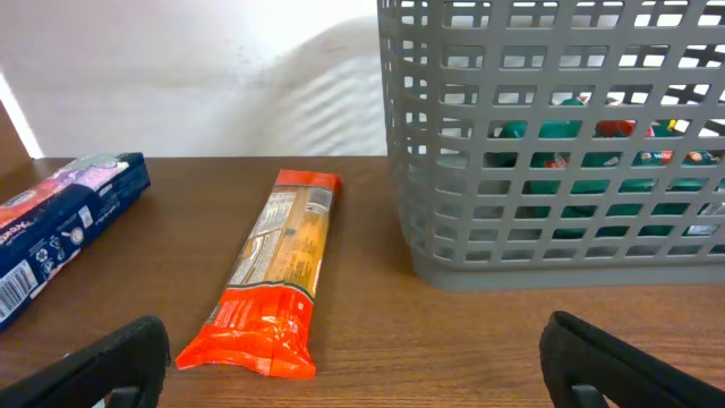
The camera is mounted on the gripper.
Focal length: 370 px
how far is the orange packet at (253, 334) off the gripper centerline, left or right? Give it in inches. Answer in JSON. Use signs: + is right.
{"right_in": -3.1}
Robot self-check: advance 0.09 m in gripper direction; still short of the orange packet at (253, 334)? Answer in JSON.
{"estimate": true}
